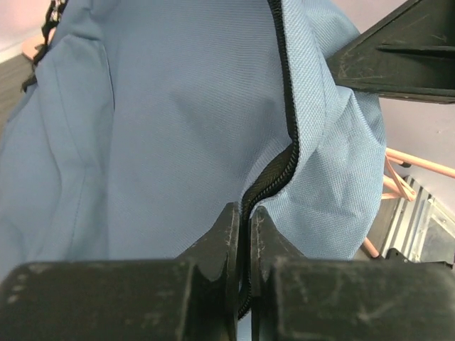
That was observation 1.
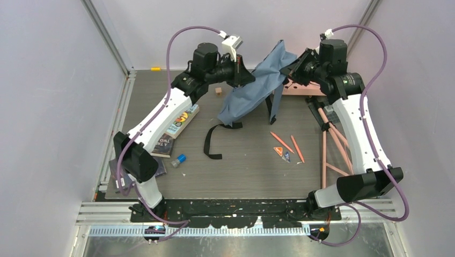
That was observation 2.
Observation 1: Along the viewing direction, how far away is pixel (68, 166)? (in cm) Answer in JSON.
{"value_cm": 31.7}
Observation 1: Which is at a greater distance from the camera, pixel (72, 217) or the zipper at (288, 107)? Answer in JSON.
{"value": "pixel (72, 217)"}
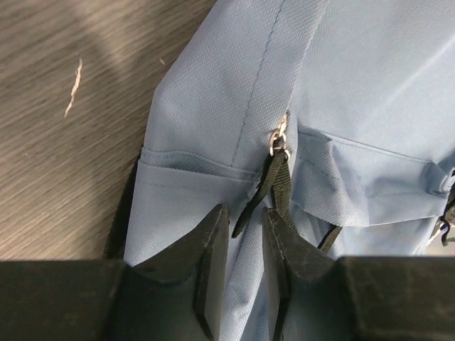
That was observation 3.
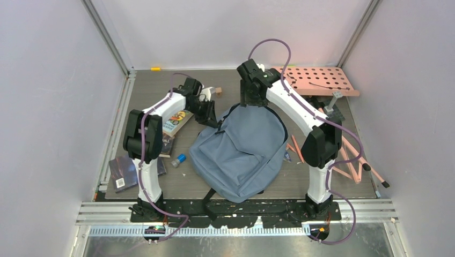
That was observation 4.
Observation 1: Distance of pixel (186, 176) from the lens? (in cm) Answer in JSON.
{"value_cm": 19.8}
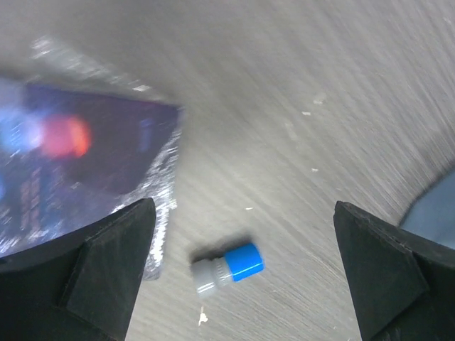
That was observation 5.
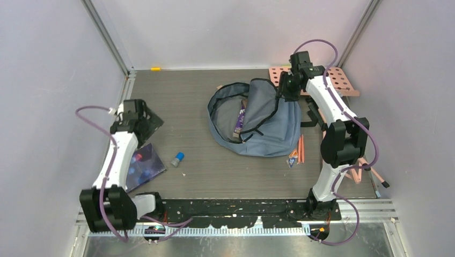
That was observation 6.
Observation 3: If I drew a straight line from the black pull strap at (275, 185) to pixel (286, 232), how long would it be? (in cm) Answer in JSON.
{"value_cm": 4.0}
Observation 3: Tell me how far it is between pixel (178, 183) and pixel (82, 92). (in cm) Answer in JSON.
{"value_cm": 5.9}
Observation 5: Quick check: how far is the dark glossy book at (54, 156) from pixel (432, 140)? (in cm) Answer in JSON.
{"value_cm": 35.0}
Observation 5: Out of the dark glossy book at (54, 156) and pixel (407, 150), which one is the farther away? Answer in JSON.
{"value": "pixel (407, 150)"}
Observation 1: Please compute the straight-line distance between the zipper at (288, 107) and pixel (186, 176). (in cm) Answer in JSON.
{"value_cm": 9.3}
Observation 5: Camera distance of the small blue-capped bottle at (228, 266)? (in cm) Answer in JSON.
{"value_cm": 27.7}
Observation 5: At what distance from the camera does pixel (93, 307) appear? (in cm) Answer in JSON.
{"value_cm": 9.4}
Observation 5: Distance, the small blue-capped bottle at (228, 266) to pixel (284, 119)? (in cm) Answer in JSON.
{"value_cm": 14.2}
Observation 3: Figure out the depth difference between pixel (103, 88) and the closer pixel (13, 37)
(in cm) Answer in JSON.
{"value_cm": 2.4}
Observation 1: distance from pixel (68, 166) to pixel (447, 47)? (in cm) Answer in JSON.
{"value_cm": 32.5}
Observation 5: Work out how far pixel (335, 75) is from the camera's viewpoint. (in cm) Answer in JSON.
{"value_cm": 26.8}
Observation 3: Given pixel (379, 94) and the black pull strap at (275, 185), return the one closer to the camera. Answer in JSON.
{"value": "black pull strap at (275, 185)"}
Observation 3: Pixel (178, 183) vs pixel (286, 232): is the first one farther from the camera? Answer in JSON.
{"value": true}
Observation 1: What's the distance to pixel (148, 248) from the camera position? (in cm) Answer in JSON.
{"value_cm": 21.7}
